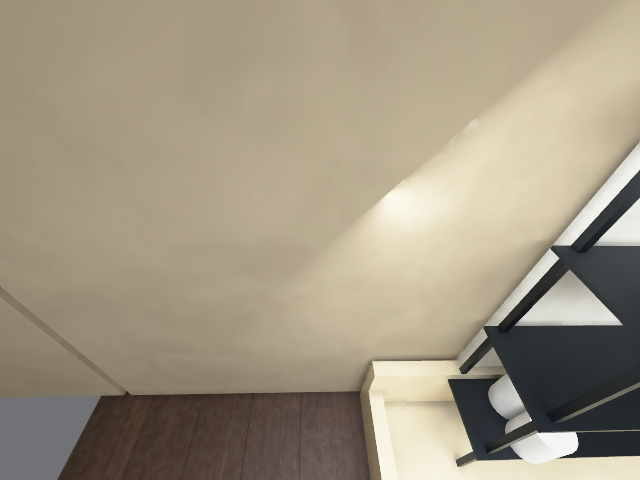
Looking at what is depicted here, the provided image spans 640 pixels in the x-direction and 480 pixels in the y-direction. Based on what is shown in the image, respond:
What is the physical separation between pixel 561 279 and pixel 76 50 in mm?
1575

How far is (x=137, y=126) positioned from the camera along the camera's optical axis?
650 millimetres

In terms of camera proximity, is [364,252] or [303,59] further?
[364,252]

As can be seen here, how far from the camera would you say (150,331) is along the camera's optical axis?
1.276 m

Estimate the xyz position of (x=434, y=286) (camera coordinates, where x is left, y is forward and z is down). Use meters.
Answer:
(-0.473, 1.105, 0.192)

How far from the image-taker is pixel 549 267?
3.173ft

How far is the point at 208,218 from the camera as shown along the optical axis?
84.0 centimetres

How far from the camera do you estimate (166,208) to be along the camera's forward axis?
2.660ft

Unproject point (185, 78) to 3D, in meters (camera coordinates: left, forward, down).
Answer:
(0.294, 0.585, -0.353)

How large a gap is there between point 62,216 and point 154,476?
1574 mm

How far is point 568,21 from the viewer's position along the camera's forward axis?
538 mm

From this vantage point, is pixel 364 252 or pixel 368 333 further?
pixel 368 333

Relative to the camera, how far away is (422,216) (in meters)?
0.859

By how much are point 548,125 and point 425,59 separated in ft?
1.240

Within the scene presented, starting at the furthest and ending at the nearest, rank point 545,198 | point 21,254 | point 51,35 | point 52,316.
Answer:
point 52,316
point 21,254
point 545,198
point 51,35

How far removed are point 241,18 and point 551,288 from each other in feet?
4.371

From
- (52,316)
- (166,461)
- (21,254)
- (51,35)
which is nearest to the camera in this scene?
(51,35)

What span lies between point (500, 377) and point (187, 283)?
1.728m

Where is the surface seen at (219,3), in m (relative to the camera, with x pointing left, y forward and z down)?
(0.190, 0.505, -0.446)

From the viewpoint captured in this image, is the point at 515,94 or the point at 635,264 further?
the point at 635,264

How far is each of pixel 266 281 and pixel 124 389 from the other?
5.209ft

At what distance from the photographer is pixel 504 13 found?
20.74 inches

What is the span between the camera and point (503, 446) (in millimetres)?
1176
